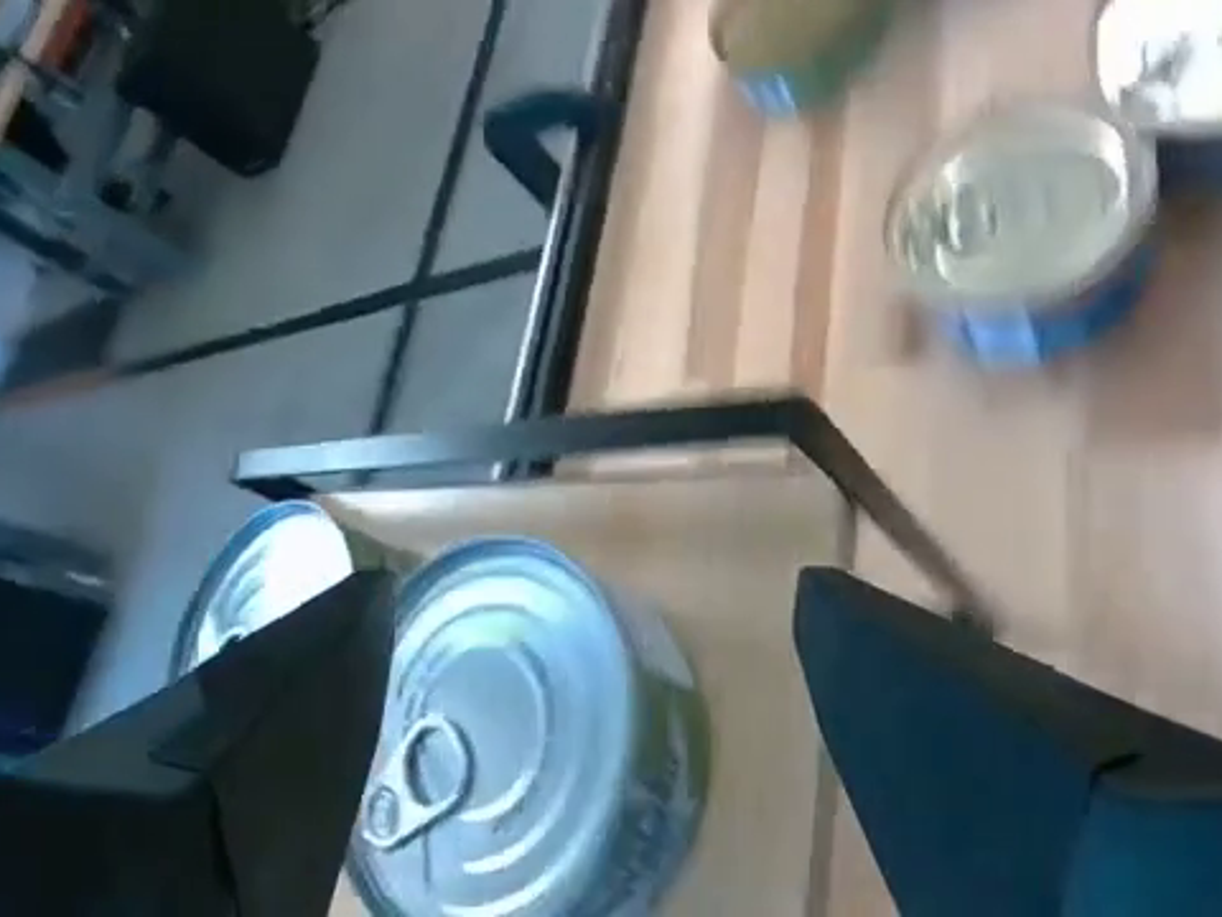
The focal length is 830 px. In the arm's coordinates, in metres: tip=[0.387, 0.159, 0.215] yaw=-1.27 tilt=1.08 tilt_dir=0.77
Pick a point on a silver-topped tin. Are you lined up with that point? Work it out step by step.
Silver-topped tin: at (512, 689)
Where the gripper would land if lowered straight down: (1029, 820)
Error right in the picture: about -0.055 m
Error up in the picture: about 0.010 m
Picture right, in the arm's axes = (cos(yaw), sin(yaw)) = (cos(-1.27), sin(-1.27)) = (0.296, -0.955)
Picture up, in the arm's axes = (-sin(yaw), cos(yaw)) = (0.955, 0.296)
Move = error right * picture right + error up * picture up = -0.055 * (0.296, -0.955) + 0.010 * (0.955, 0.296) = (-0.007, 0.055) m
Target = tip + move = (0.387, 0.159) + (-0.007, 0.055) = (0.380, 0.214) m
Distance to move = sqrt((-0.007)^2 + 0.055^2) = 0.055 m
Lined up (within 0.02 m)? 0.055 >= 0.02, so no
